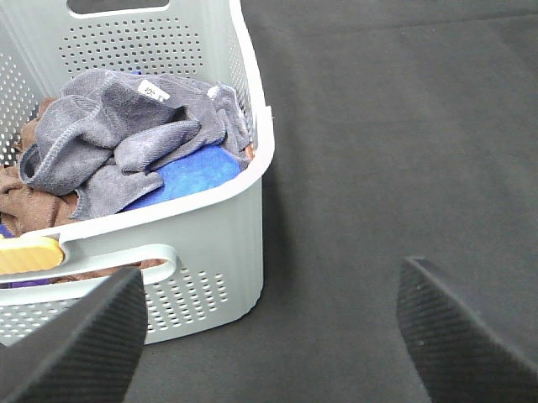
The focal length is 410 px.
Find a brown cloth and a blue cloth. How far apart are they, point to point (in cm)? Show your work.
Brown cloth: pixel (21, 197), depth: about 37.3 cm
Blue cloth: pixel (197, 176), depth: about 39.9 cm
Offset across the image: about 15.3 cm
Depth offset = 39.9 - 37.3 = 2.6 cm
Distance = sqrt(offset across the image^2 + depth offset^2) = sqrt(15.3^2 + 2.6^2) = 15.5 cm
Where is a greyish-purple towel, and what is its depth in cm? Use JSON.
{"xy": [127, 138], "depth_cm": 40.4}
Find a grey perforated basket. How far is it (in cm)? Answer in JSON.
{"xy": [228, 218], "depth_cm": 24.3}
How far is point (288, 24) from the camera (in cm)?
71.7
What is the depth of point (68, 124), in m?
0.393
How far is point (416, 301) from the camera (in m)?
0.108
